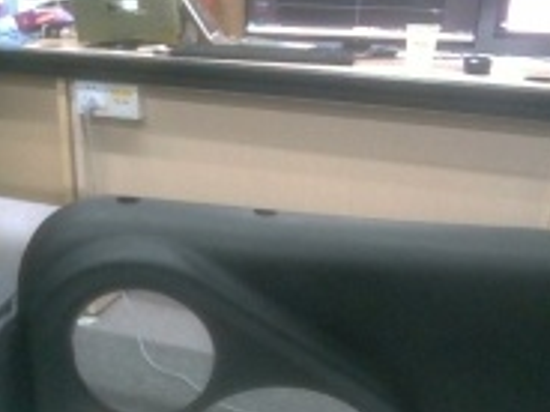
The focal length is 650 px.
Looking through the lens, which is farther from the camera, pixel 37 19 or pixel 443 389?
pixel 37 19

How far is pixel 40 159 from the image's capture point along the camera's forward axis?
5.607ft

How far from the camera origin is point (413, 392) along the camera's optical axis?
0.262 feet

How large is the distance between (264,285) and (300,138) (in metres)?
1.46

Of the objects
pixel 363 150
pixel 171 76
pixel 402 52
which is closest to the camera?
pixel 171 76

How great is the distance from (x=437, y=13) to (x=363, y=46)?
200 mm

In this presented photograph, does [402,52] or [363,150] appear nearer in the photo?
[363,150]

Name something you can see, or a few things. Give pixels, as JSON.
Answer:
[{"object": "black phone case", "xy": [330, 392]}]

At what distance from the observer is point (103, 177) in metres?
1.69

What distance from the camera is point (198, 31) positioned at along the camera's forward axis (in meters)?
1.74

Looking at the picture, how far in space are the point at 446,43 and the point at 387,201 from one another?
47.4 centimetres

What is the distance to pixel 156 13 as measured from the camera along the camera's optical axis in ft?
5.50

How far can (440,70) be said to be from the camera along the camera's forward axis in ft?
4.86

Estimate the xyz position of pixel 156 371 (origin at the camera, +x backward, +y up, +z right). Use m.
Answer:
(-1.603, -0.420, -0.298)

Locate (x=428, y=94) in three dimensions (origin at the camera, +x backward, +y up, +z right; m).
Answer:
(-1.103, 0.183, 0.252)

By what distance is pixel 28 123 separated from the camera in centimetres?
167.8

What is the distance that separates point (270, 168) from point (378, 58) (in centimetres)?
39.8

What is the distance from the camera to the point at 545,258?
7.8 centimetres
